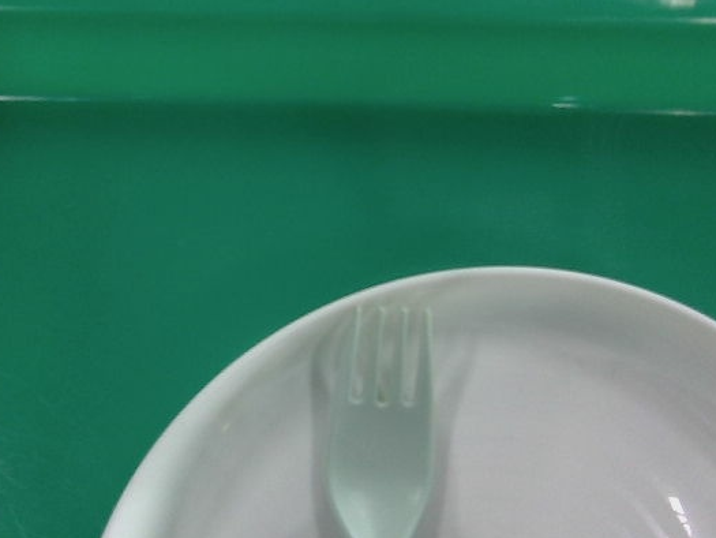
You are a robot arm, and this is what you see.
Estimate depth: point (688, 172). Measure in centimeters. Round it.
Estimated at 16 centimeters.
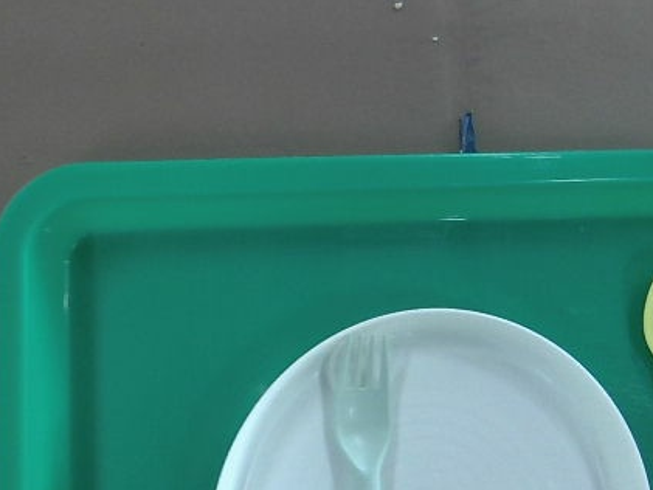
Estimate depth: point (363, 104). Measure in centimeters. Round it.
Estimated at 33 centimeters.
